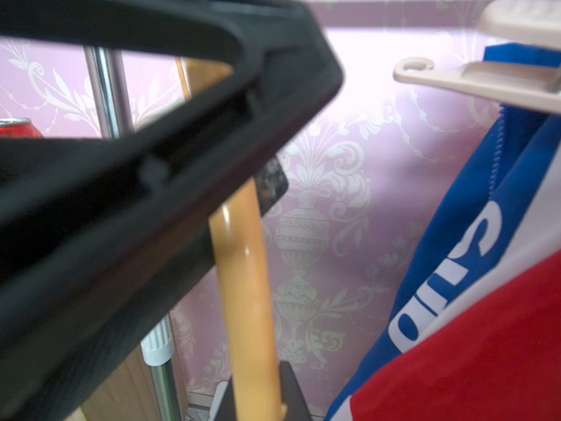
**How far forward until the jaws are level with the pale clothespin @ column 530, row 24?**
3.0cm.

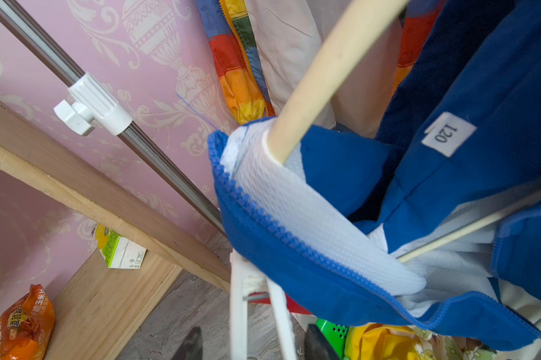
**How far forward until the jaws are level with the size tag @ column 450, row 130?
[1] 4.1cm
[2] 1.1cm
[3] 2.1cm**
[1] 4.1cm

